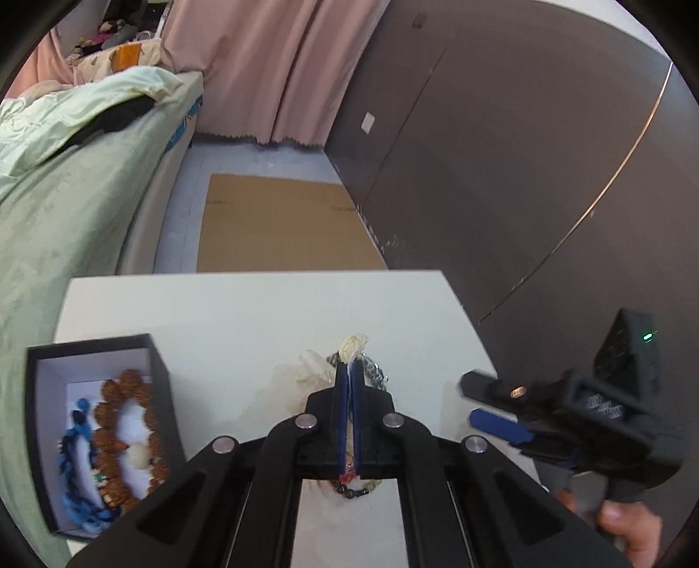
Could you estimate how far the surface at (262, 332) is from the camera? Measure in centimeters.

About 21.5 cm.

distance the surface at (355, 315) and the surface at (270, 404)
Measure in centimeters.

About 11.9 cm.

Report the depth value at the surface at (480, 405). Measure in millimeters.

About 245 mm.

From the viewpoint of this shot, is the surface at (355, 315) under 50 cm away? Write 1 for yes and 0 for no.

1

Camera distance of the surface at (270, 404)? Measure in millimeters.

About 182 mm.

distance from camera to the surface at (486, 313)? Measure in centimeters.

About 66.7 cm.

